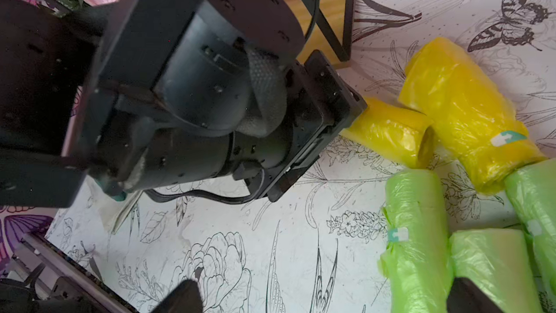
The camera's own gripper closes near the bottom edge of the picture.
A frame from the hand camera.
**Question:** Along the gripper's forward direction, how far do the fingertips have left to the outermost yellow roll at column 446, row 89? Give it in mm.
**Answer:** 193 mm

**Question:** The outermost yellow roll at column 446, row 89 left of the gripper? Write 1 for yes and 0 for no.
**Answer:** 0

